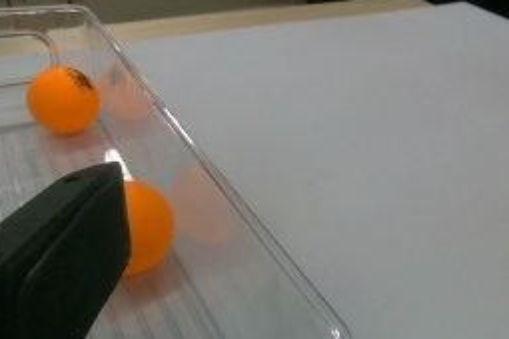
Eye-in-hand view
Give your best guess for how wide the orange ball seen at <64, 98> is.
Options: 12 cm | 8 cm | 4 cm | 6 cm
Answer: 4 cm
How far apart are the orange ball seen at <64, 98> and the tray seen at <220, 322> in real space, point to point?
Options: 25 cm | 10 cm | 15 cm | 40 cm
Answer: 15 cm
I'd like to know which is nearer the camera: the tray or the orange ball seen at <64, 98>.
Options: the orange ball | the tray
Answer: the tray
